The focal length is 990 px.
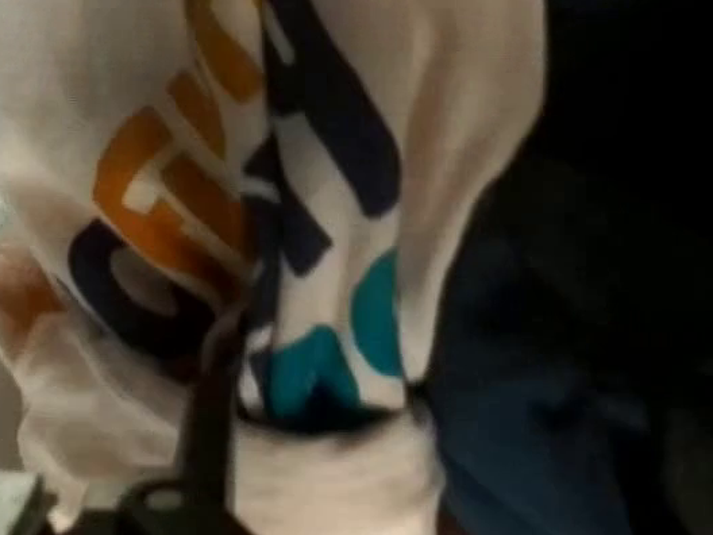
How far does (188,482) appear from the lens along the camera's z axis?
12.7 cm

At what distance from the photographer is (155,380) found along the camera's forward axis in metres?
0.208

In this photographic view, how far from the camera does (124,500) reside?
0.118m

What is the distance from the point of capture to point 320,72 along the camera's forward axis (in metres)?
0.178

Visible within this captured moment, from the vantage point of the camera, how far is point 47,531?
11.4 cm

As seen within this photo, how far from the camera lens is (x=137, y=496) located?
0.120 meters
